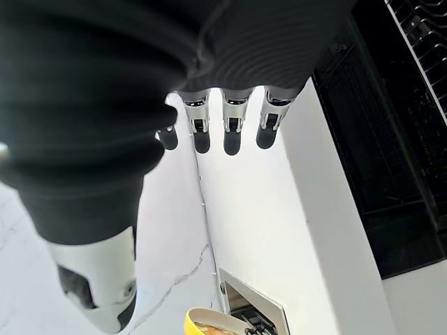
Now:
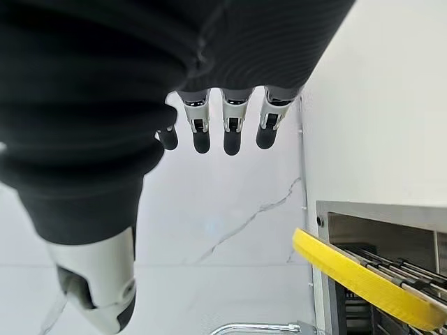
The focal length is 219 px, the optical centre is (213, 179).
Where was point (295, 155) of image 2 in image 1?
[201, 224]
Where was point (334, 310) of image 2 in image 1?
out of view
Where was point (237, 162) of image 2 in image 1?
[148, 237]
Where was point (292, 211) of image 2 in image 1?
[205, 279]
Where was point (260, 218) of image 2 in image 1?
[175, 291]
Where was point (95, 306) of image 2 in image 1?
on the gripper
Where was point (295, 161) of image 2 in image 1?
[202, 230]
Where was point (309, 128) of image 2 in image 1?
[208, 201]
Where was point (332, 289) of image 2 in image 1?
out of view
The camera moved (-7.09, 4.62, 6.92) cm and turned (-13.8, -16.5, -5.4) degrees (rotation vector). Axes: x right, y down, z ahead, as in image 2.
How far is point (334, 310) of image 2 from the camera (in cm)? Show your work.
Same point in image 1: out of view, so can't triangulate
Depth: about 43.8 cm
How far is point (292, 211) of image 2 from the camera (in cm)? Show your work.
Same point in image 1: (205, 279)
Lens distortion: small
With the camera's turn undone = (205, 279) rotated by (13.8, 16.5, 5.4) degrees = (261, 224)
Shift in x = 261 - 292 = -31 px
Pixels from centre = 261 - 213 = 48 px
Depth = (focal length * move right - pixels from centre * move ahead) / shift = (219 * (-7.09) - 48 * 6.92) / (-31) = (-1552.71 - 332.16) / (-31) = -1884.87 / (-31) = 60.8 cm
